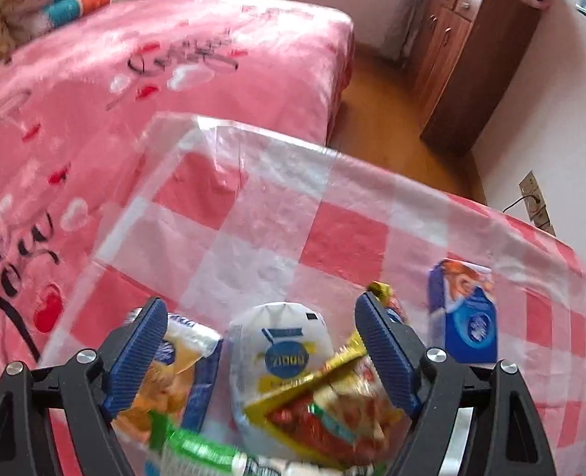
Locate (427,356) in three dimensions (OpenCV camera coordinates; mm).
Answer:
(41, 36, 72)

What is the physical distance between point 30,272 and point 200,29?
797 millimetres

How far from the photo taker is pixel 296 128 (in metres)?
0.41

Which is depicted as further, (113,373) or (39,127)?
(39,127)

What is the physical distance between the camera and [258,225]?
191 mm

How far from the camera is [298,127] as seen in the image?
418mm

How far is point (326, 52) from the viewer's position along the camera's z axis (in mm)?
633

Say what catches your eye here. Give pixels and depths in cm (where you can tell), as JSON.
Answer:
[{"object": "white round packet", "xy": [277, 351], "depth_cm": 12.9}, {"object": "yellow-red wrapper", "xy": [323, 410], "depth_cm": 10.6}, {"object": "wall socket", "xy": [534, 205]}, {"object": "pink-checked plastic cloth", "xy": [337, 241], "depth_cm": 19.4}, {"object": "small blue carton", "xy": [465, 314], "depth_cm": 15.4}, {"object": "green-white wrapper", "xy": [228, 470]}]

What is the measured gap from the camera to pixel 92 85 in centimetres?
43.4

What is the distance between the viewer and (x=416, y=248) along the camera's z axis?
7.95 inches

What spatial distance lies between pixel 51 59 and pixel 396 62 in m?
2.22

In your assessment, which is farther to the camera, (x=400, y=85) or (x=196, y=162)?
(x=400, y=85)

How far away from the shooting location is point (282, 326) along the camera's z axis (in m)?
0.14

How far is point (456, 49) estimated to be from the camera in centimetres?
91.8

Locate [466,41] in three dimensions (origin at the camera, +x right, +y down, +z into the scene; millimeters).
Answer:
(800, -826, 823)

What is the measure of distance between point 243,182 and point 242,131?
6.0cm

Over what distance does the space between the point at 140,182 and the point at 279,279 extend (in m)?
0.14

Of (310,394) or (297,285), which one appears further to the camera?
(297,285)
